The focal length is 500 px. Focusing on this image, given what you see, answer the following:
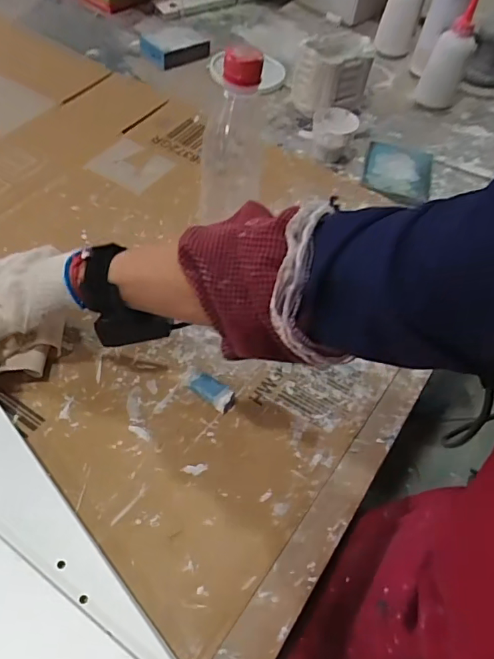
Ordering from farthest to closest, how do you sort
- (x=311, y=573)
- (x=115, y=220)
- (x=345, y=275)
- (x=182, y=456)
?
(x=115, y=220) → (x=182, y=456) → (x=311, y=573) → (x=345, y=275)

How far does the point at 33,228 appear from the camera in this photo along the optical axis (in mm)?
600

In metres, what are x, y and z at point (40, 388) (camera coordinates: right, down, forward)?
(-0.201, 0.060, 0.464)

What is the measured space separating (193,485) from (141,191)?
1.375ft

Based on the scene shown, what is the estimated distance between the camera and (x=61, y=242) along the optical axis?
2.017 ft

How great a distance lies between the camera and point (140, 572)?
36.4cm

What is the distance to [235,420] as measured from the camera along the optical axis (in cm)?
47.0

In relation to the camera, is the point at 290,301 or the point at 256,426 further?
the point at 256,426

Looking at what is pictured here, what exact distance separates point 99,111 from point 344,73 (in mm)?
371

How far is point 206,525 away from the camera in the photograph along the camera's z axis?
15.66 inches

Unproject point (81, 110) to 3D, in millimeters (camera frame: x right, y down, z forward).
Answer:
(-255, -318, 817)

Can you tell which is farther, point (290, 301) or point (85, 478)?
point (85, 478)

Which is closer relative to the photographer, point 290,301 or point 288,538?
point 290,301

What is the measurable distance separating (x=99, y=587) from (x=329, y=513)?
208 millimetres

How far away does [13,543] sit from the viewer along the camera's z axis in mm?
338

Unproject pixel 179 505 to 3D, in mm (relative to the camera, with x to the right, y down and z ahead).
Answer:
(-58, 154, 406)

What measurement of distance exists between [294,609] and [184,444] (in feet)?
0.564

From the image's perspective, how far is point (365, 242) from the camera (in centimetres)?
30.4

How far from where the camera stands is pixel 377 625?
1.114 feet

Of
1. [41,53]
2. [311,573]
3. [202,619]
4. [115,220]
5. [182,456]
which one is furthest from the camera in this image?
[41,53]

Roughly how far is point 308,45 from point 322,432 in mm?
622

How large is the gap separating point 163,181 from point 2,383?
358 mm

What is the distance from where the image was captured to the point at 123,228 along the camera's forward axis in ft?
2.075
